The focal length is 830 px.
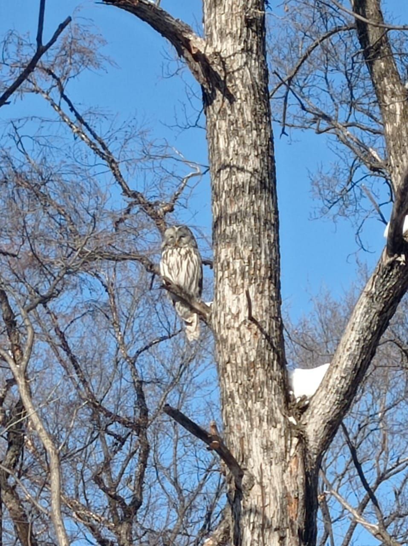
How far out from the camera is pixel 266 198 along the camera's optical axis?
13.5ft

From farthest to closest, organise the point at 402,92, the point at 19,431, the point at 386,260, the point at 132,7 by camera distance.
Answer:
1. the point at 19,431
2. the point at 402,92
3. the point at 132,7
4. the point at 386,260

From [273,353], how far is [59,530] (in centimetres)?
128

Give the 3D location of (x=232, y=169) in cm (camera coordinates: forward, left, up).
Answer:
(415, -14, 52)

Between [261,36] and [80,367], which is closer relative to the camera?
[261,36]

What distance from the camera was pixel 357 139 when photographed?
794cm

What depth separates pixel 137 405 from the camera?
919cm

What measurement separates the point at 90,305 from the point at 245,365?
4.95 m

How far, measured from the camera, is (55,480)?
4.09 metres

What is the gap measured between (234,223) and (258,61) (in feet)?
3.08

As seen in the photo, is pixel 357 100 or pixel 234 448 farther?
pixel 357 100

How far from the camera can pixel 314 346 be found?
33.7ft

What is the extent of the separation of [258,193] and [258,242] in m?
0.27

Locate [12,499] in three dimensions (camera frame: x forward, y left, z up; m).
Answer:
(8.26, 1.90, -2.24)

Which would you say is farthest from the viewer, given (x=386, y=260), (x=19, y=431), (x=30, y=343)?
(x=19, y=431)

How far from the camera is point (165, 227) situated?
25.3 feet

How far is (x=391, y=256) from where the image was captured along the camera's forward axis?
3404 mm

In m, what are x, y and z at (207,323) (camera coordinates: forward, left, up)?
(4.19, -0.02, -0.25)

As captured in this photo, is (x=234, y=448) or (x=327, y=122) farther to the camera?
(x=327, y=122)

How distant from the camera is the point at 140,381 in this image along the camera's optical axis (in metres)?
9.16

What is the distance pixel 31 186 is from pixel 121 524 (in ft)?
12.7

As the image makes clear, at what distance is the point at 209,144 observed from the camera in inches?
170

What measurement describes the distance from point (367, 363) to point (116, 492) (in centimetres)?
602
